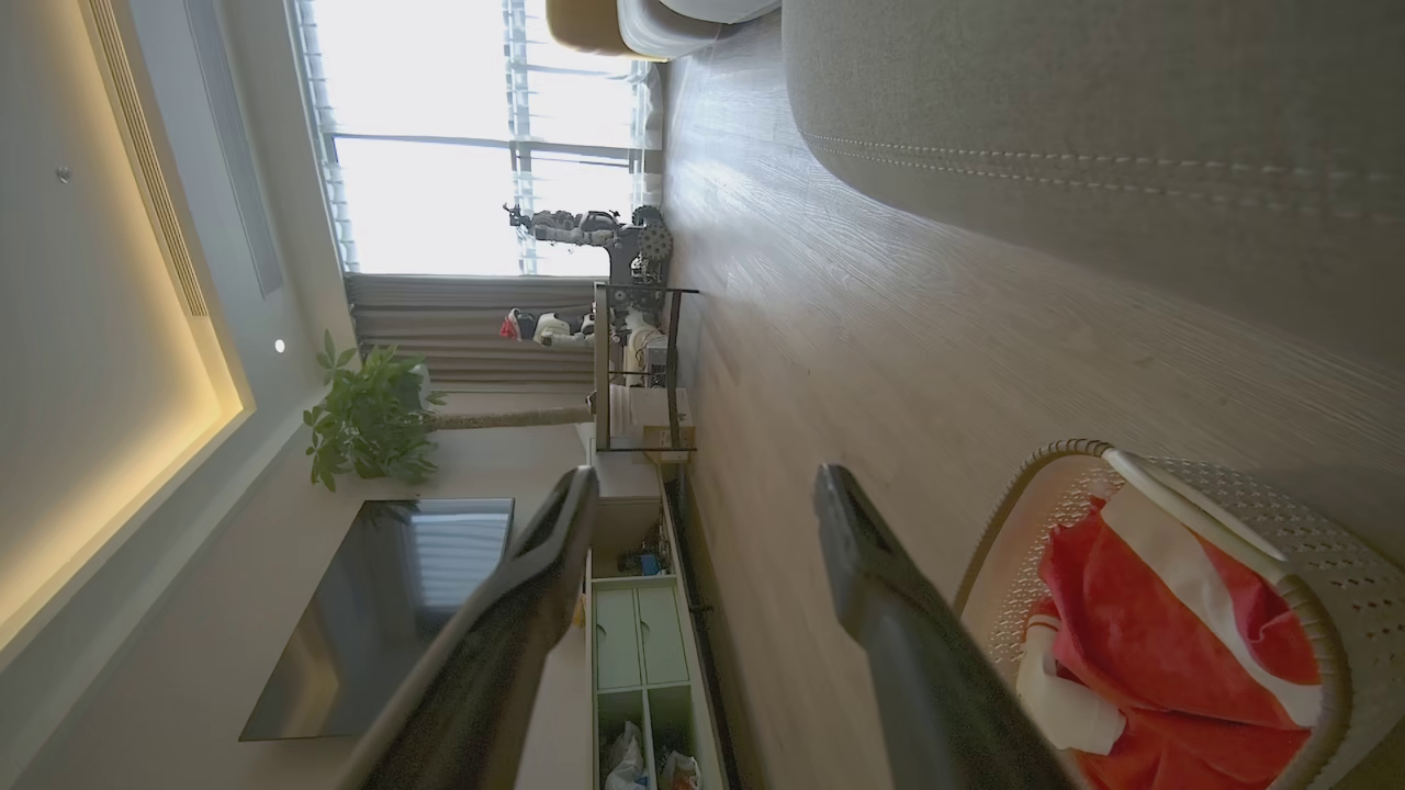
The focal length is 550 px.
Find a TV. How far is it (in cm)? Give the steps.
Location: (384, 614)
Opposite edges: (312, 737), (450, 499)
Span in pixels = sqrt((450 - 312)**2 + (737 - 499)**2) = 275 px
Actual span ~ 114.3 cm
Depth = focal length * actual span / span in pixels = 550 * 114.3 / 275 = 228.6 cm
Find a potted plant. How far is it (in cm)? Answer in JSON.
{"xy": [368, 417], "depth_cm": 337.8}
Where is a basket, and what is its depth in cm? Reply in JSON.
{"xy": [1262, 516], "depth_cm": 32.8}
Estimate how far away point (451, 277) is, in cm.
378.0
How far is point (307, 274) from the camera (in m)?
3.659
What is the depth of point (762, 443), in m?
1.617
